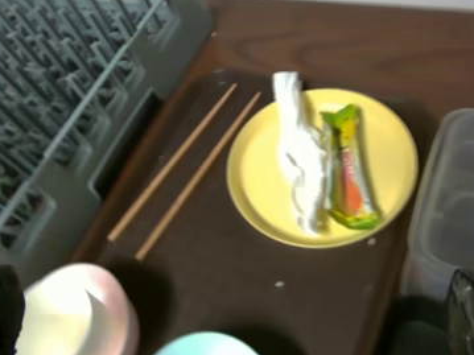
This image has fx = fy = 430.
Based on the hand-eye camera, up or down to aim at the blue bowl @ (213, 349)? Down.
Measured only along the gripper's pointing direction, how far away from the fingertips is the blue bowl @ (213, 349)? Approximately 17.2 cm.
How much further along its pointing direction must the tool tip go to reach the level of the brown serving tray @ (299, 300)? Approximately 21.8 cm.
Would the gripper still be short of the round pale-yellow plate @ (260, 189) after advancing 46 cm in the direction it points? Write 1 for yes and 0 for no. 0
Check: the brown serving tray @ (299, 300) lies to the left of the end effector? Write 1 for yes and 0 for no. 0
How far is the round pale-yellow plate @ (260, 189) laterally from where the fingertips are? 3.1 cm right.
